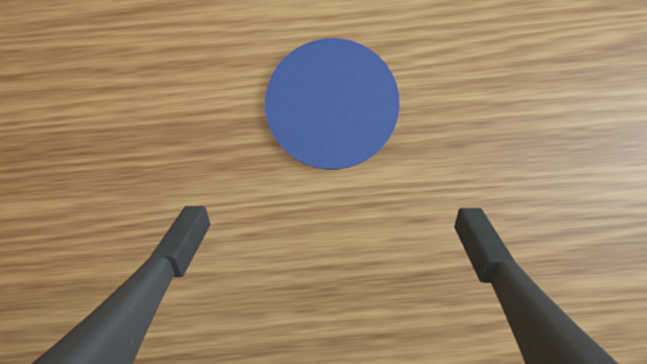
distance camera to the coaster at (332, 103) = 22.6 centimetres
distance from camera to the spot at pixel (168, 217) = 22.5 centimetres
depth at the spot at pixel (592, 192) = 22.1 centimetres
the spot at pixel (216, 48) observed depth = 23.6 centimetres
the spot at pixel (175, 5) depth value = 23.9 centimetres
